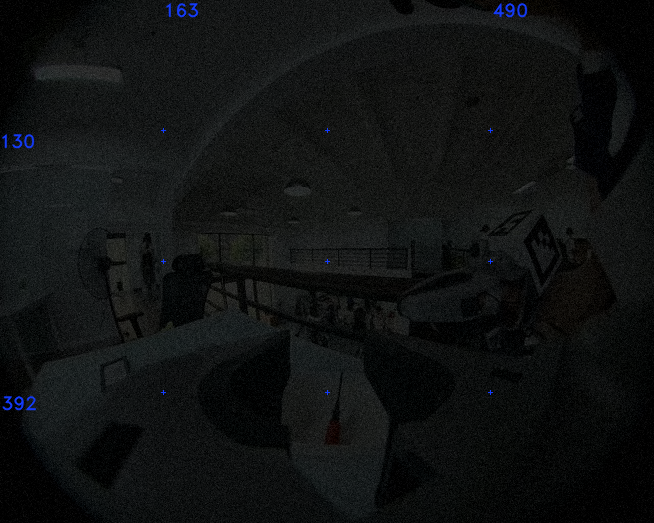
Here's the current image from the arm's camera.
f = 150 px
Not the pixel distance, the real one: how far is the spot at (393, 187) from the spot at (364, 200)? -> Roughly 1.30 metres
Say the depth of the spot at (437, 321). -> Roughly 0.13 metres
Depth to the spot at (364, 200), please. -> Roughly 6.06 metres
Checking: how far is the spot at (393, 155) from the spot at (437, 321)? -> Roughly 5.07 metres
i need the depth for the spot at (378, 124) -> Roughly 2.57 metres
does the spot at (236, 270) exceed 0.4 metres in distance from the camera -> Yes
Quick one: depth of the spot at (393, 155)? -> Roughly 3.75 metres
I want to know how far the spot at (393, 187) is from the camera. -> Roughly 5.50 metres
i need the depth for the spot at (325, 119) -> Roughly 2.46 metres
